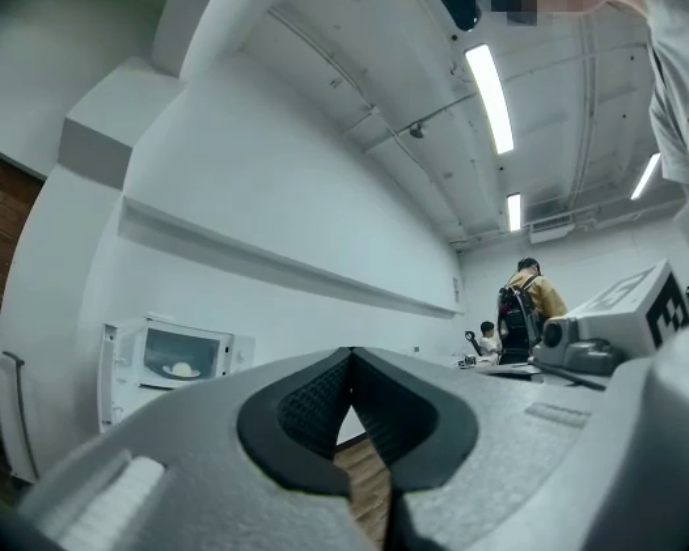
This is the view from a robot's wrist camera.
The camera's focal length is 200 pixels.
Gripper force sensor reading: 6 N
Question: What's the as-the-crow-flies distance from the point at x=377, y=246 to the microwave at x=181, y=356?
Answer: They're about 178 centimeters apart.

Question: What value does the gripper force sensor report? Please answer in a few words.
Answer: 6 N

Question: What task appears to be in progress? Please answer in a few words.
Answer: Possibly placing or retrieving something in a microwave

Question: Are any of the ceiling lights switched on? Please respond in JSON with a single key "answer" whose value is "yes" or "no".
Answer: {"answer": "yes"}

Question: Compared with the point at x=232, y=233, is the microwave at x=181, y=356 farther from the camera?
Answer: no

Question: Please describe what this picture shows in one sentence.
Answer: A wide-angle view over a grey gripper with dark, textured fingers shows a white-walled room with a white microwave on the left, people in the background on the right, and a box with black-and-white markers nearby.

